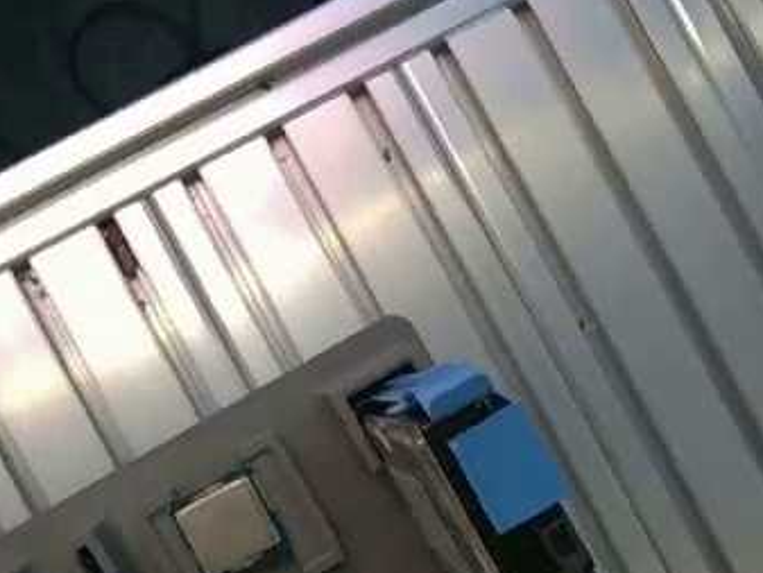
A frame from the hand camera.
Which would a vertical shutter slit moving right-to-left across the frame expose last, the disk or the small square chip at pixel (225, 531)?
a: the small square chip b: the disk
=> a
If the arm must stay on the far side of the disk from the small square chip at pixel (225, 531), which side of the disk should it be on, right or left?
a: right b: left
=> a
